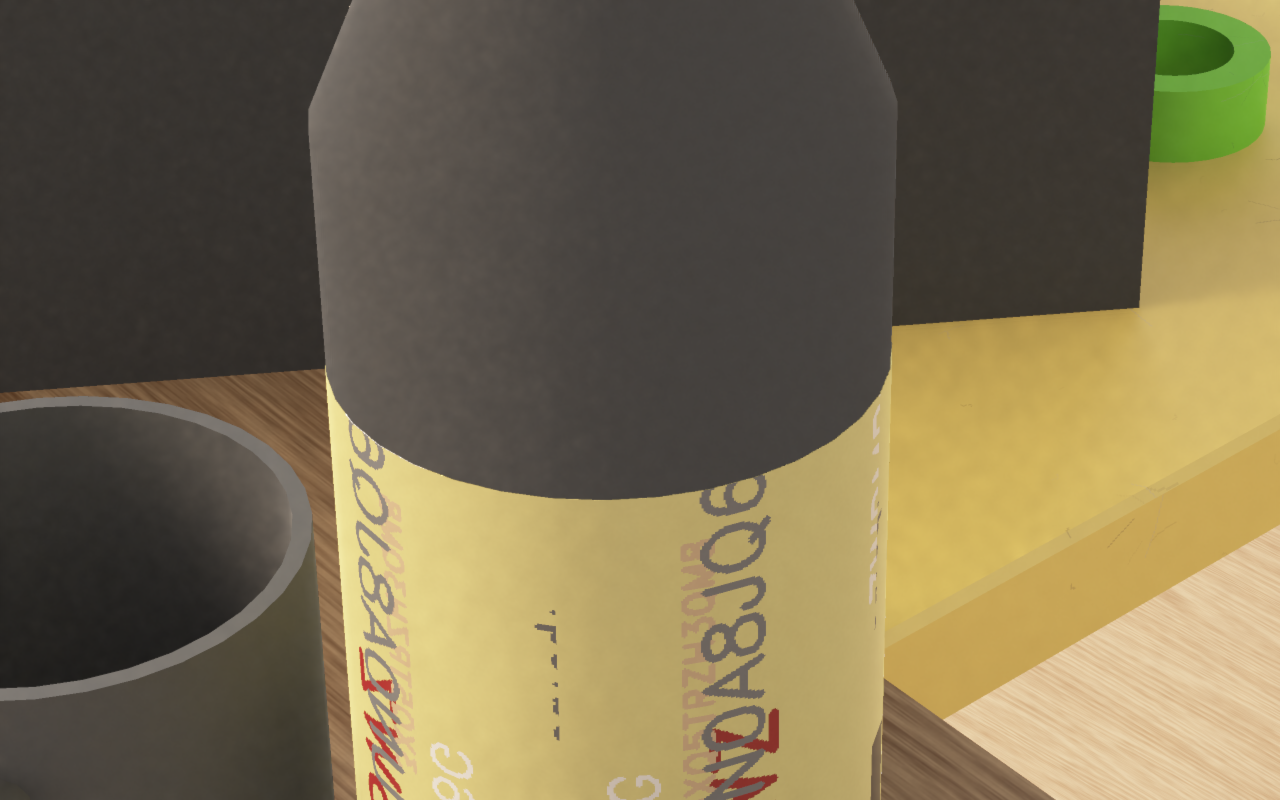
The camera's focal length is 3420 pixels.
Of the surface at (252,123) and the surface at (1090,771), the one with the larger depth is the surface at (1090,771).
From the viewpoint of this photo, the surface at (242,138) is 72 centimeters away.
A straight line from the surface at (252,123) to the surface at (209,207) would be 2 centimeters long.
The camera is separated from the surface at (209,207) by 73 centimeters.
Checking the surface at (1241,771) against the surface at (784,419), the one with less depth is the surface at (784,419).
